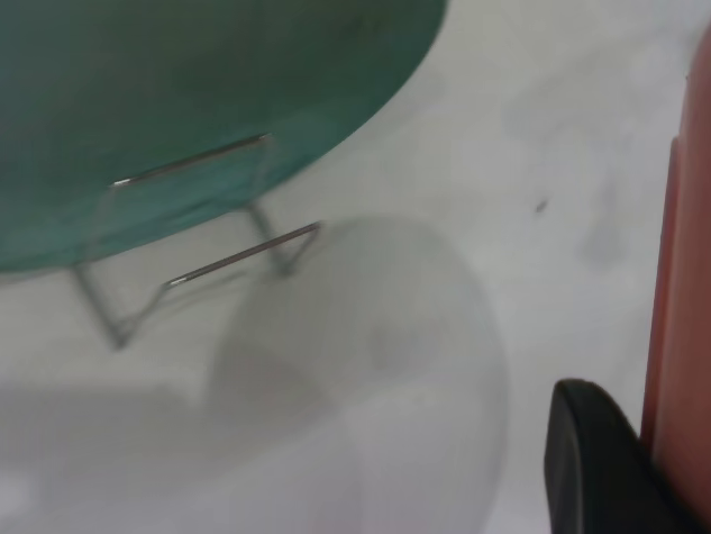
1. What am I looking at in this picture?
A close-up view of a pale surface with a round green object by a thin wire stand at the upper left, and a reddish object beside a dark gripper part at the right edge.
2. If I'm looking through this camera, how far away is the point at (x=445, y=326)? A rough figure will do.
Around 35 centimetres.
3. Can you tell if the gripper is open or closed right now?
Not clear from this view
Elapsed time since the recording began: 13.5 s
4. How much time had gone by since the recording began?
13.5 seconds had gone by since the recording began.
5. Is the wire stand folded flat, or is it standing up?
Standing up
6. Given 53 centimetres, is the rack located at (x=212, y=268) nearer the camera than that? True or false?
True.
7. Compare the depth of the point at (x=192, y=381) and the point at (x=520, y=391). Which is farther?
It would be the point at (x=520, y=391).
8. Along the viewing direction, how far away is the point at (x=465, y=220)? A rough figure will do.
Close to 37 centimetres.
